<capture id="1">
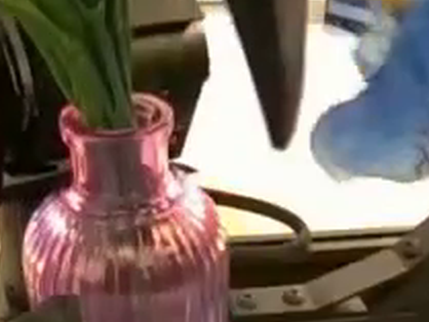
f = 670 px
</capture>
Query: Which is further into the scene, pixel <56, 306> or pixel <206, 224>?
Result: pixel <206, 224>
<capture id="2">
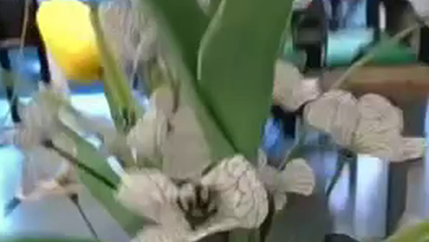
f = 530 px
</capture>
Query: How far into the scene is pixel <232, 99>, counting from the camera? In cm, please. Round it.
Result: 12
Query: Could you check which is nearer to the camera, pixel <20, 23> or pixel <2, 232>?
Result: pixel <2, 232>
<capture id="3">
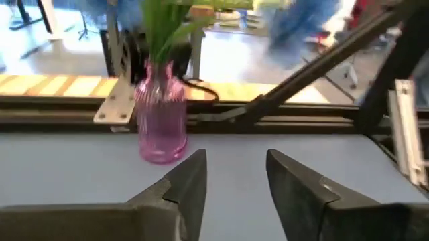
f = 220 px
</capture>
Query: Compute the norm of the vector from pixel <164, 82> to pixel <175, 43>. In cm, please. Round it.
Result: 5
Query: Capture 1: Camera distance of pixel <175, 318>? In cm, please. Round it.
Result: 19
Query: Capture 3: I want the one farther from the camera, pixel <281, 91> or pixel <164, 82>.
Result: pixel <281, 91>
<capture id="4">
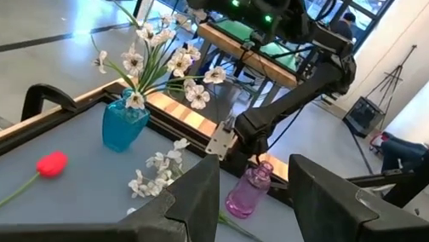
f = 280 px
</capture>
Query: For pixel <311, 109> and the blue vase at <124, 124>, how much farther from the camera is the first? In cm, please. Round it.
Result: 403
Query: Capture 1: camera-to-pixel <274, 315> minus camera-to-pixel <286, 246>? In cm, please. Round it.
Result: -5
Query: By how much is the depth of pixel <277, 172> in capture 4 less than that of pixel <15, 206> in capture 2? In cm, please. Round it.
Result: 219
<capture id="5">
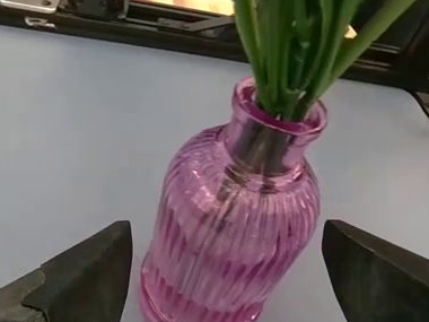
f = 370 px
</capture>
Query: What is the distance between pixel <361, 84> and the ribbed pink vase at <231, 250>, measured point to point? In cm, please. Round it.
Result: 37
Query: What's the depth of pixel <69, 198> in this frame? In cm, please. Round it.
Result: 22
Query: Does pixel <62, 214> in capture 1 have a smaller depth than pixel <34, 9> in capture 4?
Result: yes
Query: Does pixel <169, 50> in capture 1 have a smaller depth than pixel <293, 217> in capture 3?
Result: no
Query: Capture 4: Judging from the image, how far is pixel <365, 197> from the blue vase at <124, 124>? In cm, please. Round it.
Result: 51
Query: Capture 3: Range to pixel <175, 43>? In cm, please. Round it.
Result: 25
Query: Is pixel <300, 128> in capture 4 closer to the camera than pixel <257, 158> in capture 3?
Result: no
